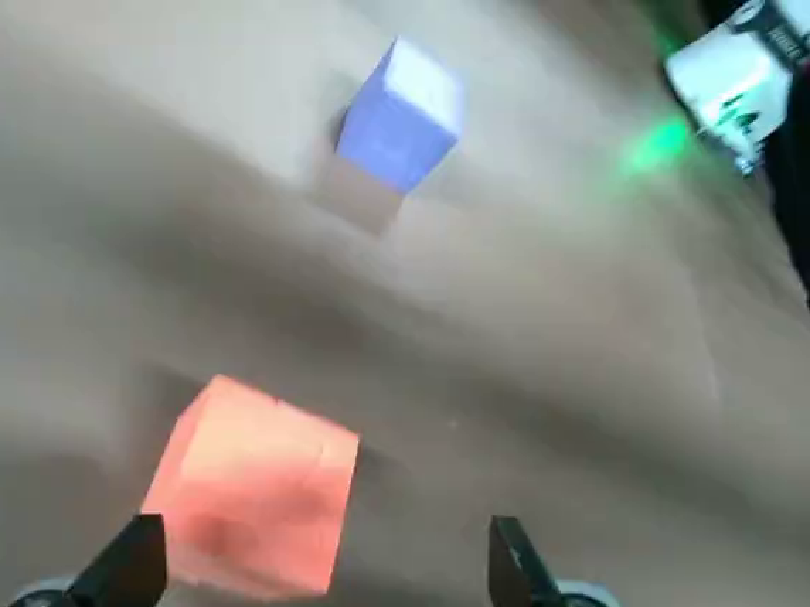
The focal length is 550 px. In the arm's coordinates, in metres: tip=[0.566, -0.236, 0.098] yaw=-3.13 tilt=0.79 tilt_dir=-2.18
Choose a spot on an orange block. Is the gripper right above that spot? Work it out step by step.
Orange block: pixel (258, 480)
Where the gripper would land: (277, 543)
Error right in the picture ≈ -0.010 m
Error up in the picture ≈ 0.020 m
Picture right, in the arm's axes = (cos(yaw), sin(yaw)) = (cos(-3.13), sin(-3.13)) = (-1.000, -0.012)
Picture up, in the arm's axes = (-sin(yaw), cos(yaw)) = (0.012, -1.000)
Move = error right × picture right + error up × picture up = -0.010 × (-1.000, -0.012) + 0.020 × (0.012, -1.000) = (0.010, -0.020) m
Target = tip + move = (0.566, -0.236) + (0.010, -0.020) = (0.576, -0.256) m
Distance to move = √(0.010² + (-0.020)²) = 0.022 m
Lined up (within 0.02 m)? 0.022 ≥ 0.02, so no
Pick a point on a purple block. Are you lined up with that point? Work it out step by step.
Purple block: pixel (401, 116)
Where the gripper would land: (277, 543)
Error right in the picture ≈ 0.061 m
Error up in the picture ≈ 0.252 m
Picture right, in the arm's axes = (cos(yaw), sin(yaw)) = (cos(-3.13), sin(-3.13)) = (-1.000, -0.012)
Picture up, in the arm's axes = (-sin(yaw), cos(yaw)) = (0.012, -1.000)
Move = error right × picture right + error up × picture up = 0.061 × (-1.000, -0.012) + 0.252 × (0.012, -1.000) = (-0.058, -0.253) m
Target = tip + move = (0.566, -0.236) + (-0.058, -0.253) = (0.508, -0.489) m
Distance to move = √((-0.058)² + (-0.253)²) = 0.260 m
Lined up (within 0.02 m)? 0.260 ≥ 0.02, so no
